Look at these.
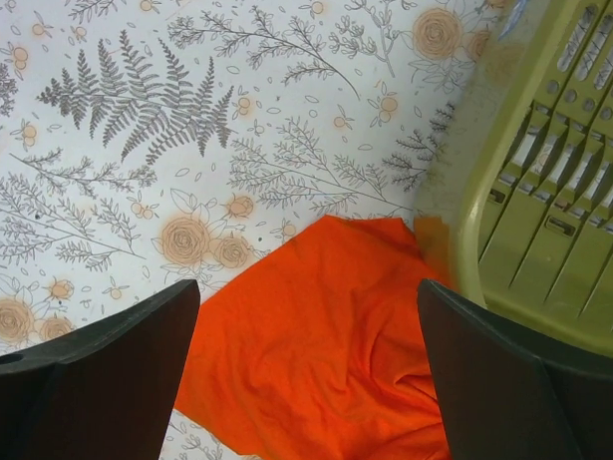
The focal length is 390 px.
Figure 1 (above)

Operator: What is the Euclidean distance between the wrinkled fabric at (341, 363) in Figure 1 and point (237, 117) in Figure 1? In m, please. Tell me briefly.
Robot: Best guess: 0.216m.
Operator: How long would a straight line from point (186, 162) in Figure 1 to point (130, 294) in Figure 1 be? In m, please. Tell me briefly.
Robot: About 0.124m, straight-line.
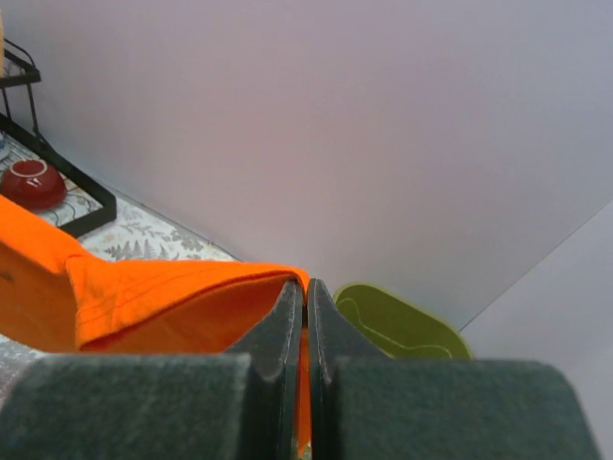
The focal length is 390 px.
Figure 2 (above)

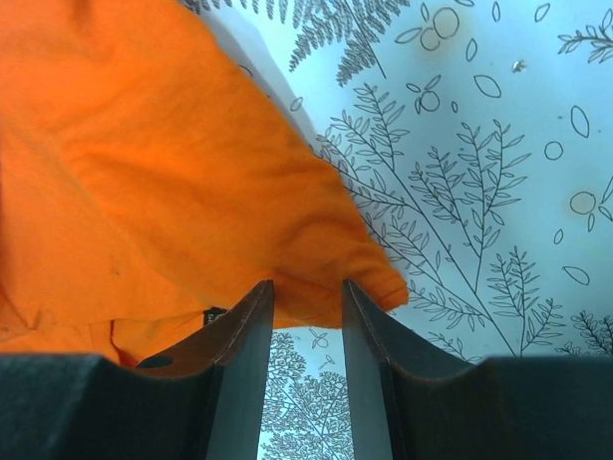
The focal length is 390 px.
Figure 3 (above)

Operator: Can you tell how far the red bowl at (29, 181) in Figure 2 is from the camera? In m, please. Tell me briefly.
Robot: I'd estimate 0.753m.
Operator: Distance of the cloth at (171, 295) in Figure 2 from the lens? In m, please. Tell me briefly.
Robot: 0.163m or so.
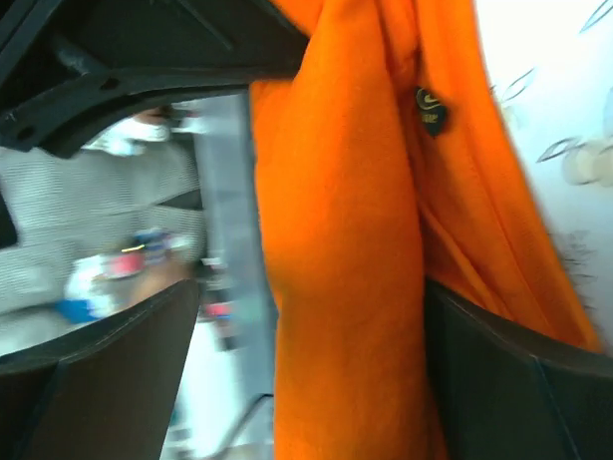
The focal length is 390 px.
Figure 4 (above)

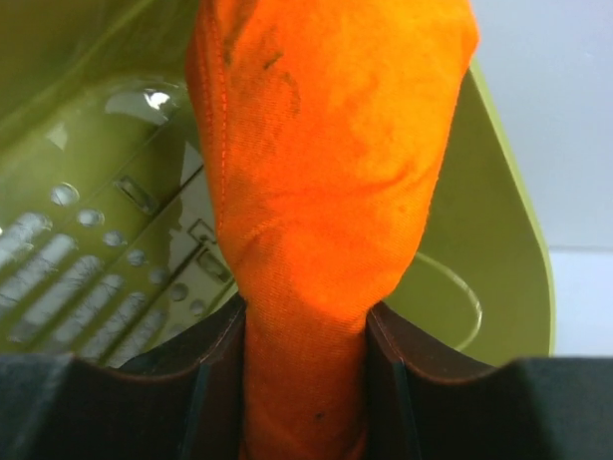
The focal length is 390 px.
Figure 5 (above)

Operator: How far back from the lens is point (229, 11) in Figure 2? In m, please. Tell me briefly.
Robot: 0.627m from the camera.
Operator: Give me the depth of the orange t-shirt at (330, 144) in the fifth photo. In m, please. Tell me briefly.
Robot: Maybe 0.093m.
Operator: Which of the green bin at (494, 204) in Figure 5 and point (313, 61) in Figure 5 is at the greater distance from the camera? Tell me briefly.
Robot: I'd go with the green bin at (494, 204) in Figure 5.
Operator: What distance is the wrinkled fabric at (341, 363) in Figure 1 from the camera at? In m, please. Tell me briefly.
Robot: Looks like 0.314m.
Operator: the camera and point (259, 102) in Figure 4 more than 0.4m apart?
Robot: no
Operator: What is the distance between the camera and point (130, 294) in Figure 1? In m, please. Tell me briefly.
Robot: Roughly 0.337m from the viewpoint.
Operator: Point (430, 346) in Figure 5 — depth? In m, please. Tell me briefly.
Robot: I'd say 0.082m.
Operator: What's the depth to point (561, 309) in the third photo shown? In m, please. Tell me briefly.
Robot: 0.155m or so.
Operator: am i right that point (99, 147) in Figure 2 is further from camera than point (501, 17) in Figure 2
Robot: yes
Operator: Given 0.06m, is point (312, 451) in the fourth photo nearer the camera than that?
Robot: no
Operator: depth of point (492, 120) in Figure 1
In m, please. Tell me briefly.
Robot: Point (492, 120) in Figure 1 sits about 0.163m away.
